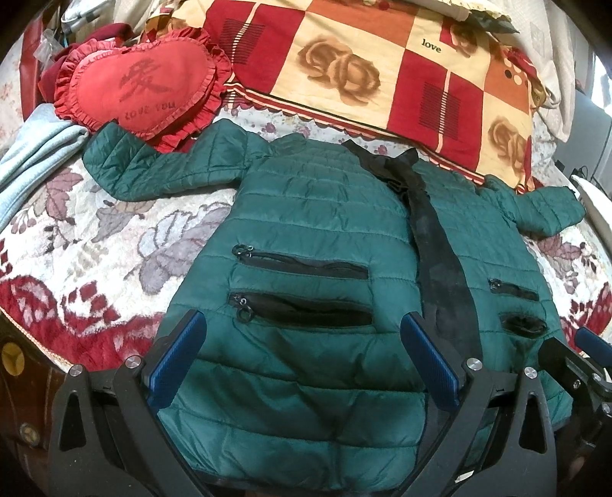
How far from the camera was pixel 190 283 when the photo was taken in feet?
0.594

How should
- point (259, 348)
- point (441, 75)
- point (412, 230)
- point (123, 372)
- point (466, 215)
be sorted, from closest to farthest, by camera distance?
point (123, 372) < point (259, 348) < point (412, 230) < point (466, 215) < point (441, 75)

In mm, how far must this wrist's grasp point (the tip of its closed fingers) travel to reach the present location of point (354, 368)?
57

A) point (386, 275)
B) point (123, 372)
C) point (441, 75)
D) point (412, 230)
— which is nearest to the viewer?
point (123, 372)

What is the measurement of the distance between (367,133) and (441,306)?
42.7cm

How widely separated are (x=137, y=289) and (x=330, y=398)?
216 millimetres

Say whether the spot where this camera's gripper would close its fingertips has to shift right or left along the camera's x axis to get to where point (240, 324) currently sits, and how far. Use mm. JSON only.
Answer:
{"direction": "left", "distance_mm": 46}

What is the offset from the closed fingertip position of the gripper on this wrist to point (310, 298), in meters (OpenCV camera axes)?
(0.006, 0.002, 0.052)

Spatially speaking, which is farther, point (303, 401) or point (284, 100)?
point (284, 100)

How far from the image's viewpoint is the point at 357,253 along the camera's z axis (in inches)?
8.39

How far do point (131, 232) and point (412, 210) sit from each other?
1.205ft

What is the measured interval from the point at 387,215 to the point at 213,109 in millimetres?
461

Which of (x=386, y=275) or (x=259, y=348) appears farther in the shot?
(x=386, y=275)

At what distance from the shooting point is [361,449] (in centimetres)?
11.2

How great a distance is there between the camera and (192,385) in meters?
0.134

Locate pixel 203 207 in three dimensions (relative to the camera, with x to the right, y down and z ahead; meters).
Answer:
(-0.130, -0.058, 0.286)

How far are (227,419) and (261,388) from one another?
34 mm

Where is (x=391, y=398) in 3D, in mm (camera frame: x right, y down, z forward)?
(61, 101, 131)

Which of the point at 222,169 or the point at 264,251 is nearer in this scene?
the point at 264,251

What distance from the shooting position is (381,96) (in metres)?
0.445

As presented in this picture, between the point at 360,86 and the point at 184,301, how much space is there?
21.71 inches

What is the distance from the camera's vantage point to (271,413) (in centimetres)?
12.8

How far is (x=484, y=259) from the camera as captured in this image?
0.225 m

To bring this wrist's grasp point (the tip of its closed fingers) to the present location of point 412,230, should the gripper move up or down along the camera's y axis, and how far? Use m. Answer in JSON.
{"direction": "up", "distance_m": 0.056}

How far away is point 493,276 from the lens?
0.208 m

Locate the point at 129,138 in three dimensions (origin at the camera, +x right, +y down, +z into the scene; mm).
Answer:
(-344, -223, 336)

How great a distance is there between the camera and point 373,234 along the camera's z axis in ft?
0.753
